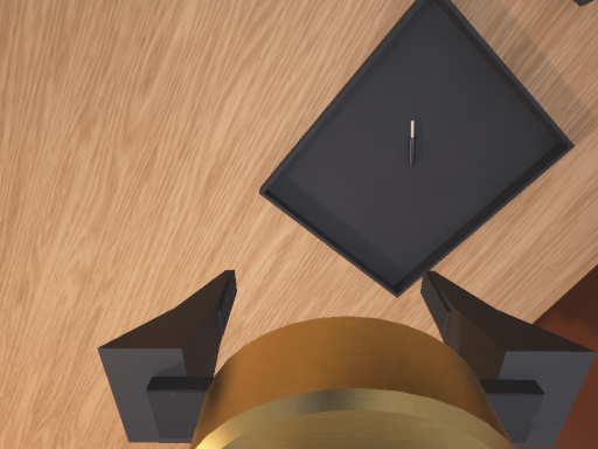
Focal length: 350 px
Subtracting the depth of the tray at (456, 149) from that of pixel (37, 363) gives 5.4 inches.
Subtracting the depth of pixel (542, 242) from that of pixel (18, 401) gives 4.6 inches.
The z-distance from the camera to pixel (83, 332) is 19.3 inches.
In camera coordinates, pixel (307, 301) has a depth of 18.4 inches.
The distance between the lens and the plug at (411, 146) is 14.5 inches.
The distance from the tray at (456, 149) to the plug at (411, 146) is 2.0 inches.
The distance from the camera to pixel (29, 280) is 17.8 inches.
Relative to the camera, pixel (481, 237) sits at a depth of 16.8 inches.
